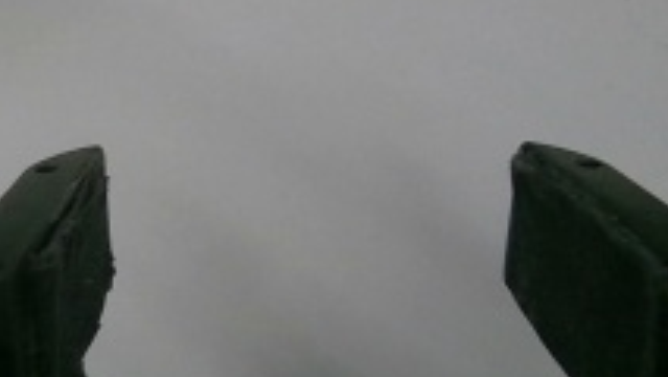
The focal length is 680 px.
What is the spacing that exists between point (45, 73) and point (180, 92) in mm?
37

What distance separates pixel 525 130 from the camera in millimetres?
179

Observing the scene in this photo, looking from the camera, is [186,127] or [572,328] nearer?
[572,328]

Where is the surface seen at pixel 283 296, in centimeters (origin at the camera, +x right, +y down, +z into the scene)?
(-1.2, 2.4, 15.2)

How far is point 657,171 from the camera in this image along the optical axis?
0.18m

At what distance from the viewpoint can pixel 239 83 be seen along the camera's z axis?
0.582ft

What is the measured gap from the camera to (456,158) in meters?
0.17

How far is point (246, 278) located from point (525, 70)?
0.309ft

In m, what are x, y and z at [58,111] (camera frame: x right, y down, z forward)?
(-0.071, -0.020, 0.168)

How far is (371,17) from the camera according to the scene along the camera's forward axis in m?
0.19

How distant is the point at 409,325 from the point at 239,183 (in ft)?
0.17

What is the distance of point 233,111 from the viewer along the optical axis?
0.568 ft

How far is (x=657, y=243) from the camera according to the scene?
0.07 meters

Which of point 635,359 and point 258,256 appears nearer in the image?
point 635,359

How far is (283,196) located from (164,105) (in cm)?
4.0

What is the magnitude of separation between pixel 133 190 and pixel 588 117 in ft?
0.38

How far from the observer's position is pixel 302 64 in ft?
0.60

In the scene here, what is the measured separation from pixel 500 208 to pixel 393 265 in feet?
0.10

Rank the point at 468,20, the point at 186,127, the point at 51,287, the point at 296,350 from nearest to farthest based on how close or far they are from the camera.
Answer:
the point at 51,287, the point at 296,350, the point at 186,127, the point at 468,20

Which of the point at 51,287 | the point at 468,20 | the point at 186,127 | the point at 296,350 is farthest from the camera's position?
the point at 468,20

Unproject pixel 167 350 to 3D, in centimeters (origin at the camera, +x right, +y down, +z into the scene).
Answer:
(-3.6, 3.4, 14.4)

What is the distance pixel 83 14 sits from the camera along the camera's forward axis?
18.3cm

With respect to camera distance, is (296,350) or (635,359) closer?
(635,359)
